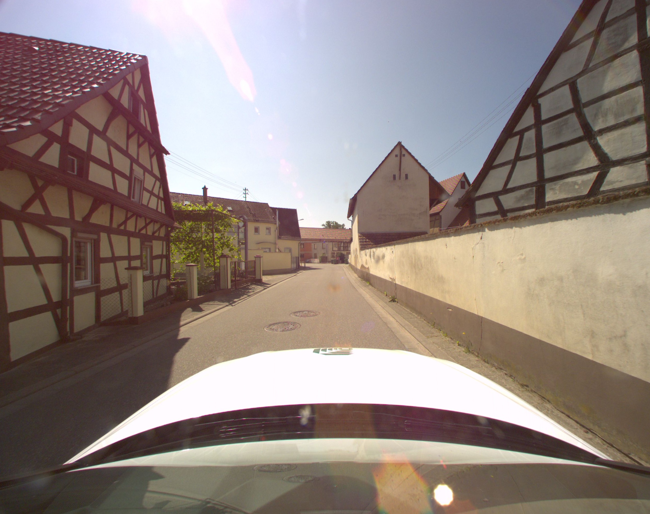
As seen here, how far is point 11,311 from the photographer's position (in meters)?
3.58

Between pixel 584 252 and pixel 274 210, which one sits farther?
pixel 274 210

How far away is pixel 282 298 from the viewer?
9.37 metres

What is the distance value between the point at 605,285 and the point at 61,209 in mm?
7672

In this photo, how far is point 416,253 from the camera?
19.3 feet

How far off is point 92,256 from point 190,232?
31.9 ft

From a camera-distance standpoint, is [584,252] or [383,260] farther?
[383,260]

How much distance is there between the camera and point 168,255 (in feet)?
33.3

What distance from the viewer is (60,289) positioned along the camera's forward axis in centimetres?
447

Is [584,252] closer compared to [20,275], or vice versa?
[584,252]

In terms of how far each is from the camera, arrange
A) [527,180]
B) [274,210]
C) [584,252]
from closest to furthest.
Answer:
[584,252] → [527,180] → [274,210]

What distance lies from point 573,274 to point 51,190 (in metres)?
7.54

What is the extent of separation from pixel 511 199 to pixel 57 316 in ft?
39.7

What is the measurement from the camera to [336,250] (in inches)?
2434

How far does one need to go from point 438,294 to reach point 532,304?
2.23 meters

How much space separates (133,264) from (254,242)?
74.1ft

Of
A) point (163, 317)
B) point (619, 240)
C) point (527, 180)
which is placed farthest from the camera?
point (527, 180)

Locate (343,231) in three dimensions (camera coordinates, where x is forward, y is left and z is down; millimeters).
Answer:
(79382, -4441, -7634)

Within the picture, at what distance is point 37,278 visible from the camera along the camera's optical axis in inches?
158

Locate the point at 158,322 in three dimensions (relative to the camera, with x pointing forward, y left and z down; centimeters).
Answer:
(619, 436, 169)

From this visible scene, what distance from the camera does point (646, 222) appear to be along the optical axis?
5.29 ft

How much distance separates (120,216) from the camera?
648cm

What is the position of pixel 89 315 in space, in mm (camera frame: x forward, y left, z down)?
(5251, 5182, 1266)
